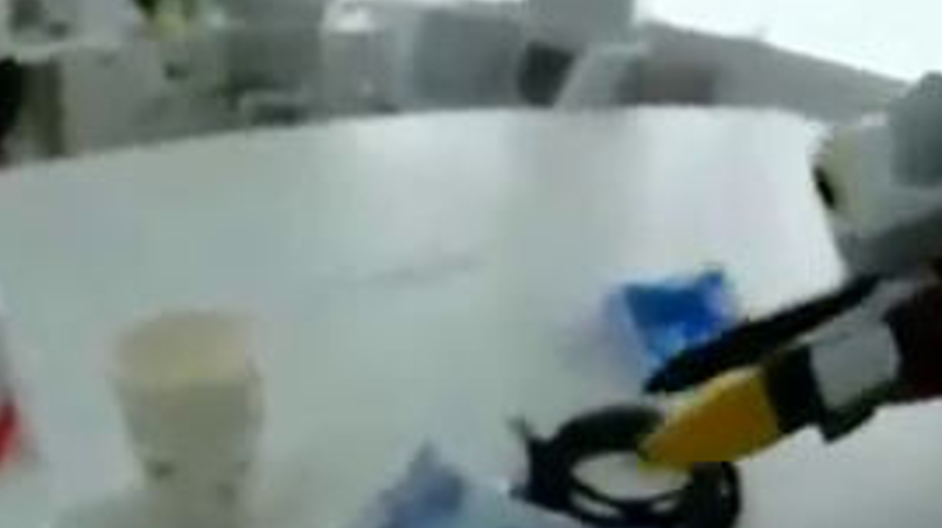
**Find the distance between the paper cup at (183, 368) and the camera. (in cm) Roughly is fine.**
It's roughly 30 centimeters from the lens.

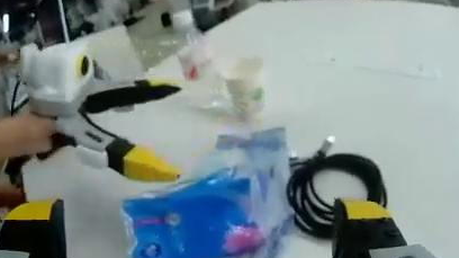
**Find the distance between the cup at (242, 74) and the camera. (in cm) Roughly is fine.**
It's roughly 36 centimeters from the lens.

